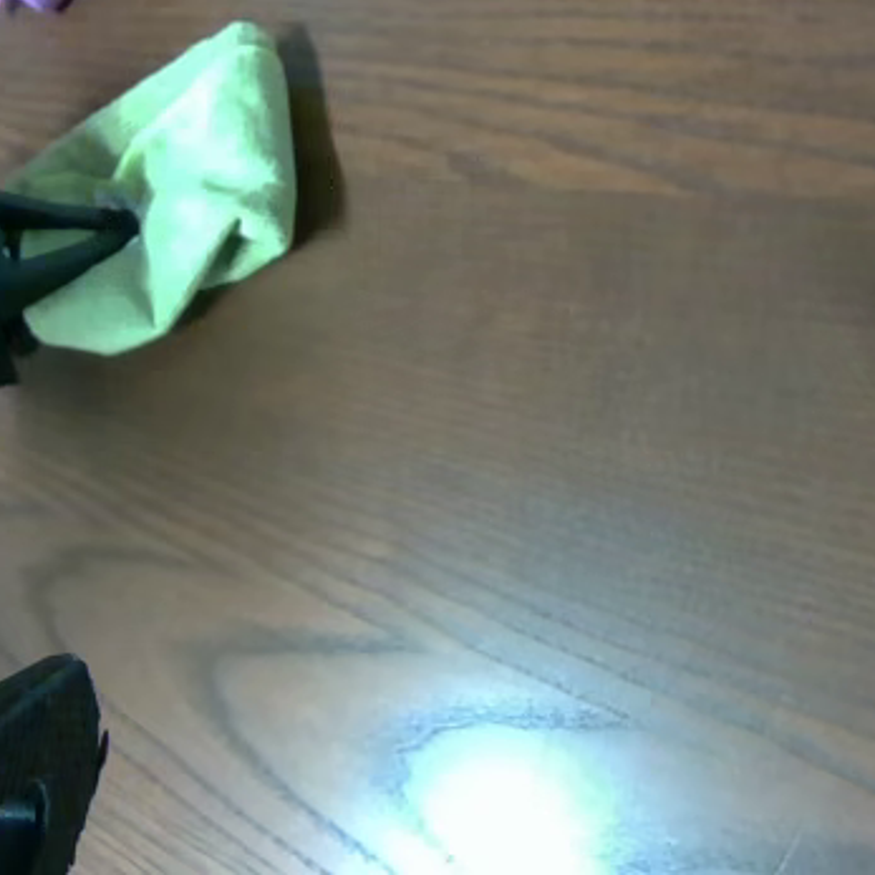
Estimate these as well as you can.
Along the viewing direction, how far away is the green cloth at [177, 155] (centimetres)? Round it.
36 centimetres.
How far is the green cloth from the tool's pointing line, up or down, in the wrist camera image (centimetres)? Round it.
Up by 3 centimetres.
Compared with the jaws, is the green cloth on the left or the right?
Left.
